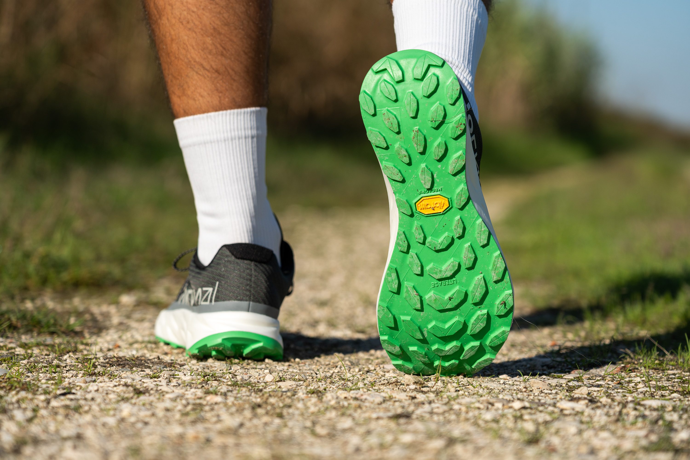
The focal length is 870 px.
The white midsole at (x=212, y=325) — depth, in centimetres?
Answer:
I'd estimate 76.9 centimetres.
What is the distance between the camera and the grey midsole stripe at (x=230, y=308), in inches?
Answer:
It's about 30.5 inches away.
